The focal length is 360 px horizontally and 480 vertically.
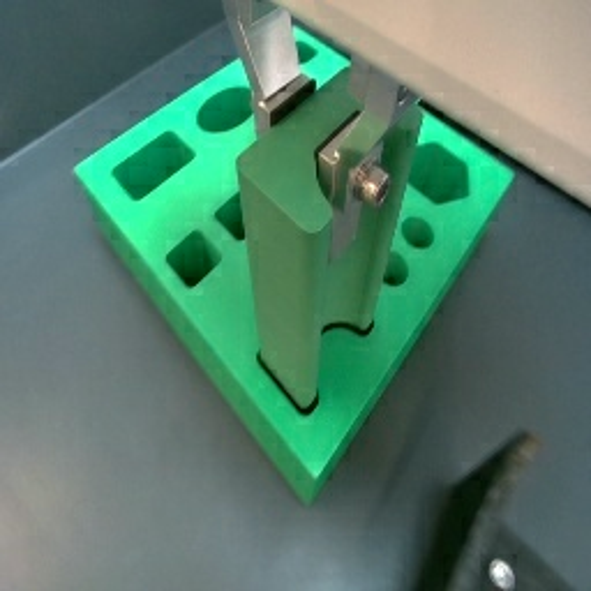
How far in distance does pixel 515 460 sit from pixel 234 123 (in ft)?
0.903

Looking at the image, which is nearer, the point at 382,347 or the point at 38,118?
the point at 382,347

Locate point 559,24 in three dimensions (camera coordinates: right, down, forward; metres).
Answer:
(0.042, -0.031, 0.055)

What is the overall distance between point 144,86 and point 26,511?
315mm

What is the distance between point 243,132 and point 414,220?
134 mm

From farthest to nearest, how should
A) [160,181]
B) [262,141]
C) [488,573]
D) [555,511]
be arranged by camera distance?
1. [160,181]
2. [555,511]
3. [488,573]
4. [262,141]

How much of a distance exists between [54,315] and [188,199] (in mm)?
116

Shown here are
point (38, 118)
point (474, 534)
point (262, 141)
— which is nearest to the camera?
point (262, 141)

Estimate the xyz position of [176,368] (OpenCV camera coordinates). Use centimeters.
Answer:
(-7.5, 3.6, 23.9)

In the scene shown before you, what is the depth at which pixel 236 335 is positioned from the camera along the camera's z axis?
0.641ft

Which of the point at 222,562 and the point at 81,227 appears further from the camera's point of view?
the point at 81,227

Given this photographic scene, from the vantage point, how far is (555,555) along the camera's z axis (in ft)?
0.651

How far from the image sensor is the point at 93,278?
10.57 inches

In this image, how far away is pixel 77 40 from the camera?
0.334 meters

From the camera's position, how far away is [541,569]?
194 mm

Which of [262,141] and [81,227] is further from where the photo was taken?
[81,227]

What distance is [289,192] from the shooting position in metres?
0.111

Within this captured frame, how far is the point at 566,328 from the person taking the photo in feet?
0.871

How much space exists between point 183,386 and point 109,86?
10.86 inches

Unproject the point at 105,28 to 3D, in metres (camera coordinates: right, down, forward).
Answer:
(-0.179, -0.195, 0.348)

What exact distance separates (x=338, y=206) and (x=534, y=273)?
24.9cm

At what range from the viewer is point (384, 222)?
0.151 metres

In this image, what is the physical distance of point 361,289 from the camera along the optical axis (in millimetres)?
179
